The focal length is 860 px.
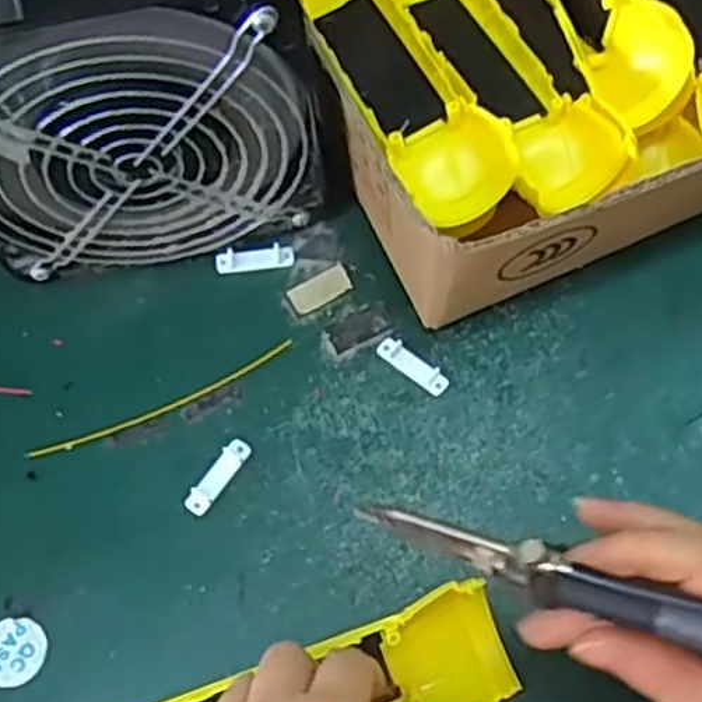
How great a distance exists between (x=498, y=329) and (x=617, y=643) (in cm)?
18.0

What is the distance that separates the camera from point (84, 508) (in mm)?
382

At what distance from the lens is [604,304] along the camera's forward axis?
0.410 m

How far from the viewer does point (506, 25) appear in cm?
41.9

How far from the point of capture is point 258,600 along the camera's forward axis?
36.4cm

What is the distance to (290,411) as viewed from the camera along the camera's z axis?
397 millimetres

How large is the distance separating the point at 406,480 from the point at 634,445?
0.347 feet

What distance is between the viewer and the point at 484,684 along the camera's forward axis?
333 millimetres

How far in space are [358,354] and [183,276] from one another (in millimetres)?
96

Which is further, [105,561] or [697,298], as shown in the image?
[697,298]

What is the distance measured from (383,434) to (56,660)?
0.169m

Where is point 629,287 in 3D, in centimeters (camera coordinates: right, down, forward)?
(13.6, -3.1, 41.4)

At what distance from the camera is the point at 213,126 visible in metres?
0.352

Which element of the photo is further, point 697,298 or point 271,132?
point 697,298

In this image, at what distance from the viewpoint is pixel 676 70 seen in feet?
1.248

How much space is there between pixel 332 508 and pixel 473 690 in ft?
0.323

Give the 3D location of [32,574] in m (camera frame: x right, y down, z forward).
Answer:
(-0.137, 0.096, 0.374)

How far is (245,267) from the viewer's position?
42.8 centimetres

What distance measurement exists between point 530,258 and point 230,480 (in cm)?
16.4

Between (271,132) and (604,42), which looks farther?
(604,42)

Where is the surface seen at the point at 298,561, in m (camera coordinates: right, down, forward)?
(-0.023, 0.091, 0.369)
